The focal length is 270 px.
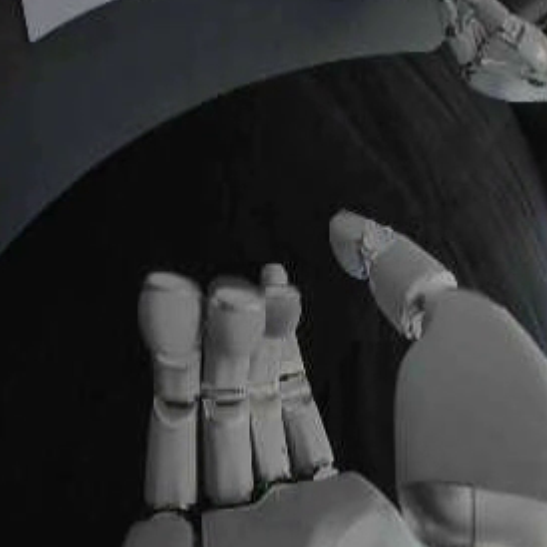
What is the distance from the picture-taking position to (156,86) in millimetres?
230

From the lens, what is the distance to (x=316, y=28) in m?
0.303

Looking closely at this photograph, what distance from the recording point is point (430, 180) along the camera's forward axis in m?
1.010

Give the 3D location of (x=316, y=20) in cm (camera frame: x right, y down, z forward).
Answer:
(3.8, -25.5, 28.9)

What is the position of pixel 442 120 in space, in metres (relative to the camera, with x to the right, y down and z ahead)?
(0.856, -0.698, 1.193)

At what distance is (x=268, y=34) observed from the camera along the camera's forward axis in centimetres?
26.8

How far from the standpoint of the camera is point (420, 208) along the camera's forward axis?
937 millimetres

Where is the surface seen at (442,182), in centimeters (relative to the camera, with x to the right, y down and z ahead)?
(74.4, -36.0, 105.4)

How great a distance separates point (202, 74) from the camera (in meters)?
0.261

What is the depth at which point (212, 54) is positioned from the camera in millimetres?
245

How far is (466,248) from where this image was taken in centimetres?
103.6

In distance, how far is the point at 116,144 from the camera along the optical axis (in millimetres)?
248

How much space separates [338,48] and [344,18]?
67 millimetres
